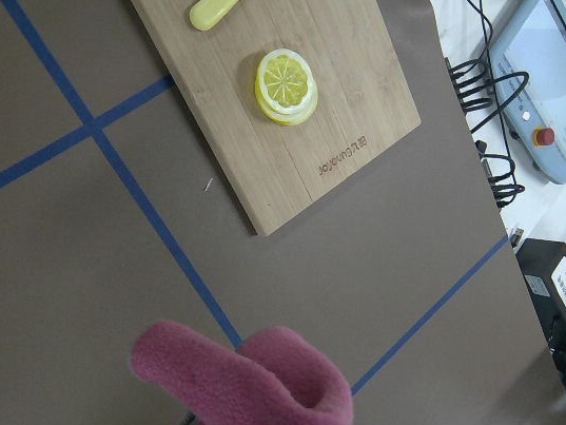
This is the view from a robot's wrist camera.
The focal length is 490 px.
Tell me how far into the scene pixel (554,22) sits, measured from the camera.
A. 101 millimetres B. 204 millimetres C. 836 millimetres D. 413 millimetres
C. 836 millimetres
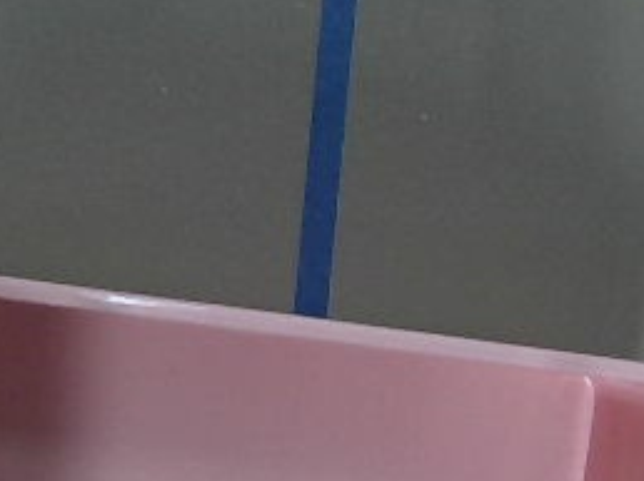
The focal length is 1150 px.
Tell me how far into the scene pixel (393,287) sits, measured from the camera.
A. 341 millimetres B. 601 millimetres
A. 341 millimetres
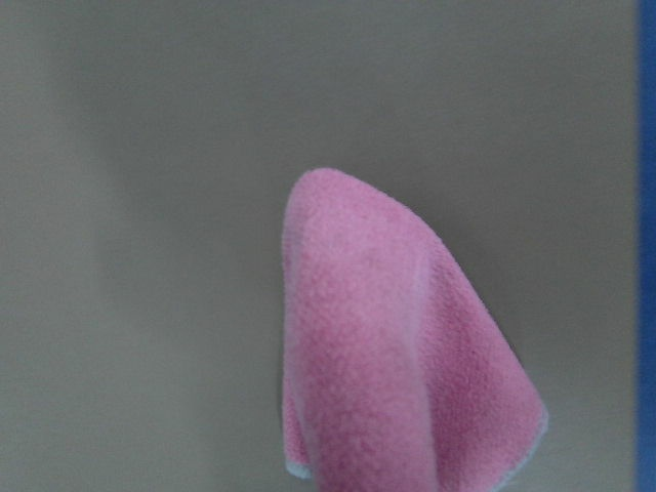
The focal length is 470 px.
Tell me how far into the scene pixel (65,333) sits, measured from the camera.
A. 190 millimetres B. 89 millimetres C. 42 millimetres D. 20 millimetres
A. 190 millimetres
